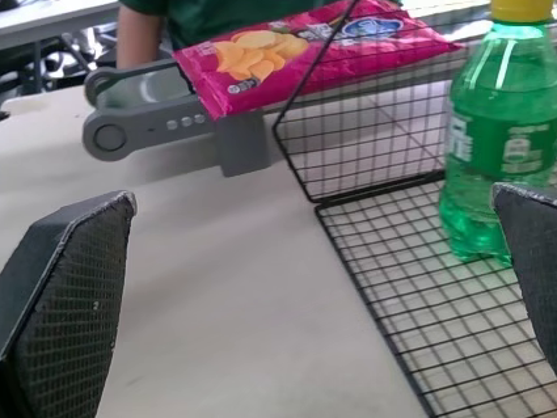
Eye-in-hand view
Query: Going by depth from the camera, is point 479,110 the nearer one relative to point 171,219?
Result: yes
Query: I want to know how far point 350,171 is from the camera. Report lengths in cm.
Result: 41.3
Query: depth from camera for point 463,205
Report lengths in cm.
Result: 29.8
